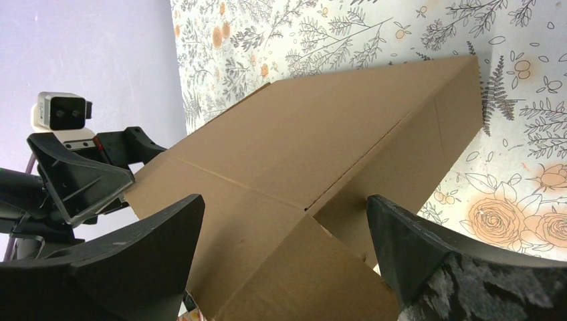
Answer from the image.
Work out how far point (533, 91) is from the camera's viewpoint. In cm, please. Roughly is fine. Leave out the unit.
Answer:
21
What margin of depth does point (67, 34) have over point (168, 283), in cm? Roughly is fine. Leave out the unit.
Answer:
54
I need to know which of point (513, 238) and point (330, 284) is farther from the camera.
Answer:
point (513, 238)
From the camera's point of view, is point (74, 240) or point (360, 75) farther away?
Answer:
point (74, 240)
